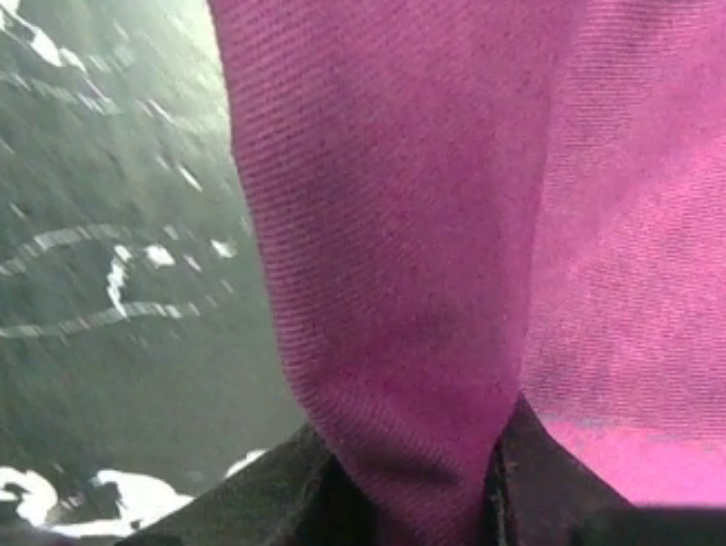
[request] So which is further, pixel 316,533 or pixel 653,471?
[reply] Probably pixel 653,471.
[request] Depth check: is pixel 178,365 in front of pixel 711,45 from the camera's point of view? True or false?
[reply] false
[request] How far is it from pixel 260,482 over to pixel 409,513?
[reply] Looks like 22 mm.
[request] Find the depth of pixel 9,433.
[reply] It's about 215 mm away.
[request] Estimate depth: pixel 409,513.
[reply] The depth is 105 mm.
[request] What's the distance to pixel 260,482 from the camera position?
[reply] About 92 mm.
[request] Estimate how far pixel 178,365 lies from pixel 316,533 in the physical scene.
[reply] Roughly 127 mm in a straight line.
